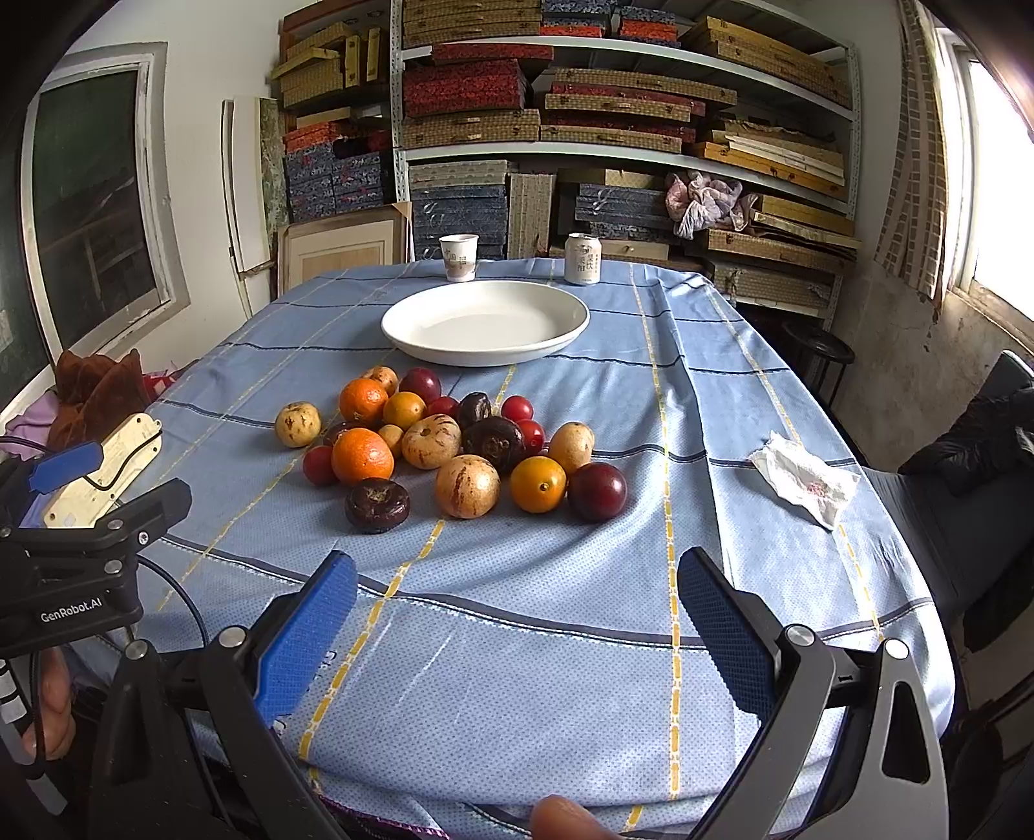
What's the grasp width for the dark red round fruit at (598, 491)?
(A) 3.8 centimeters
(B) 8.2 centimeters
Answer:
A
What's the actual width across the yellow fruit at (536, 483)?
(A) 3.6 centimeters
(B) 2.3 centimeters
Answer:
A
